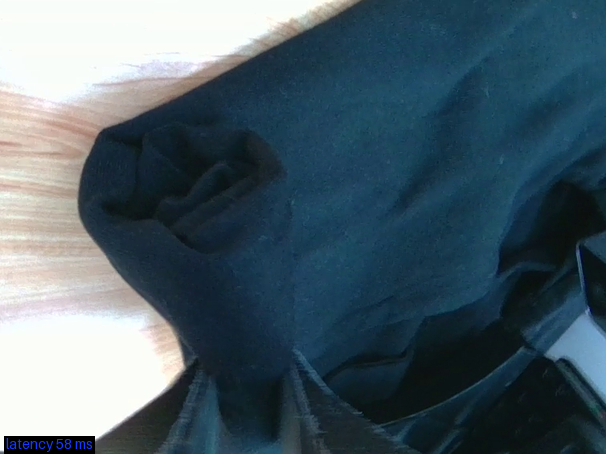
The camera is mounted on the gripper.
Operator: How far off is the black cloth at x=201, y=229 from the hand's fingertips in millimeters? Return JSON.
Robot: {"estimate_mm": 45}
